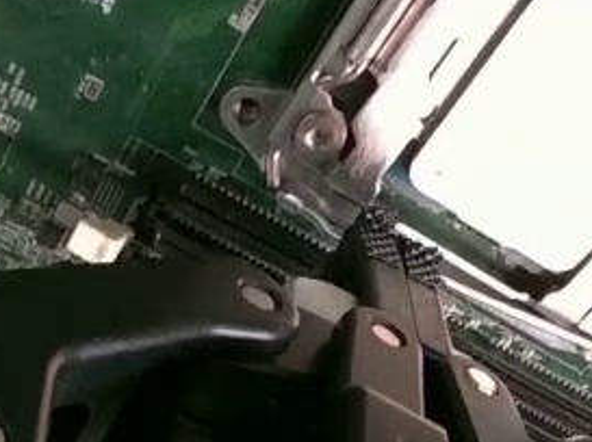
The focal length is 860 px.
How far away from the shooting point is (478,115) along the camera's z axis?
0.485ft

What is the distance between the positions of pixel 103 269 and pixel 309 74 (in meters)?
0.06

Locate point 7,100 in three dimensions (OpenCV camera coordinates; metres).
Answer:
(-0.052, -0.021, 0.159)

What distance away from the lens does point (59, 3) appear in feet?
0.49

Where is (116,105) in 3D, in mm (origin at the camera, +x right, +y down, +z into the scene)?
(-32, -20, 158)

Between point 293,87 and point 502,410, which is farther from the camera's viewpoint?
point 293,87

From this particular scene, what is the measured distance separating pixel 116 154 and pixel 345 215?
0.04m

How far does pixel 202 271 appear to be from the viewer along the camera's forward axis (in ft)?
0.37

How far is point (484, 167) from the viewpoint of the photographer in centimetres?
15.2

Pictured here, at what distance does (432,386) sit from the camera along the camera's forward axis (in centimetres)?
12.0

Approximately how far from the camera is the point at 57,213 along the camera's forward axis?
0.541 feet

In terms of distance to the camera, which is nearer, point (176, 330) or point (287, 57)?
point (176, 330)

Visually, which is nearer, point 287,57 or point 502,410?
point 502,410

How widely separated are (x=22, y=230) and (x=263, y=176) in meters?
0.05

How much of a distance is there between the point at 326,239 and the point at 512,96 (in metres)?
0.04

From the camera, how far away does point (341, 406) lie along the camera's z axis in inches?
3.75

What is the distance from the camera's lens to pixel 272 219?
0.17 metres

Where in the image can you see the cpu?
(564, 124)
